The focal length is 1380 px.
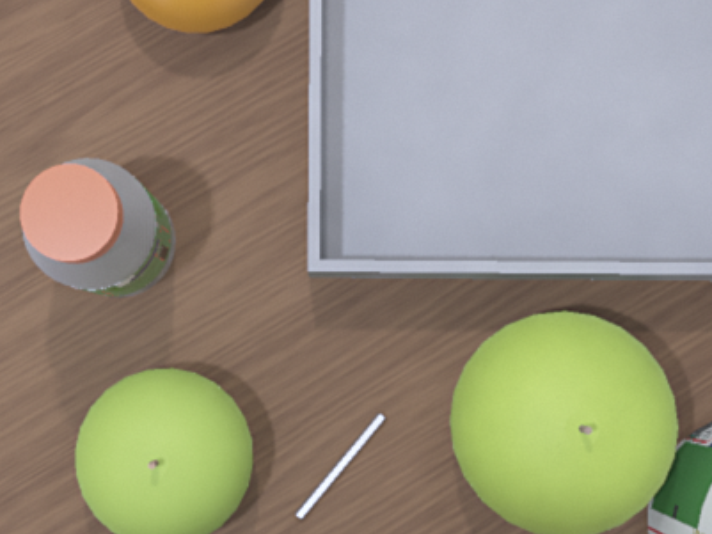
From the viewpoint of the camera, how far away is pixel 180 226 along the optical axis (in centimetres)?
52.9

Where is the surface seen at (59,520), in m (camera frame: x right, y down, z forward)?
(-0.112, 0.096, 0.521)

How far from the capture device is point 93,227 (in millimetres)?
420

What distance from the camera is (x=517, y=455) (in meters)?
0.460

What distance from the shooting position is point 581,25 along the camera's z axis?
536mm

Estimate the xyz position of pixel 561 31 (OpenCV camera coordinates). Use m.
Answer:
(0.080, -0.092, 0.535)

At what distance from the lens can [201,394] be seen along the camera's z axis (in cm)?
48.0

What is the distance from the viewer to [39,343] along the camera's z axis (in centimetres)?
52.5

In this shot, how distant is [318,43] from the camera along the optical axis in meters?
0.495

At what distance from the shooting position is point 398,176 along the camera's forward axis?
53.0 centimetres

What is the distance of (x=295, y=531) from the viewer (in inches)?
20.60
